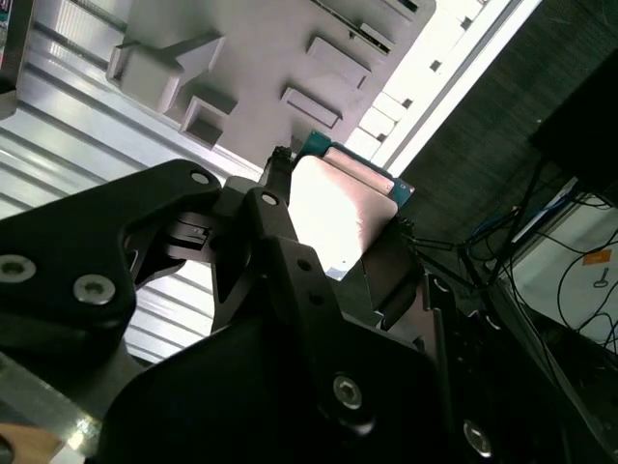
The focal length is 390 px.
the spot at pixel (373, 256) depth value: 0.151 m.
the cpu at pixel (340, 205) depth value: 0.143 m.
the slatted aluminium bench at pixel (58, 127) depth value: 0.384 m.
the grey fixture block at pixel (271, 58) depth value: 0.338 m.
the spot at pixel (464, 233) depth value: 1.422 m.
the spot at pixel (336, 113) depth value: 0.360 m.
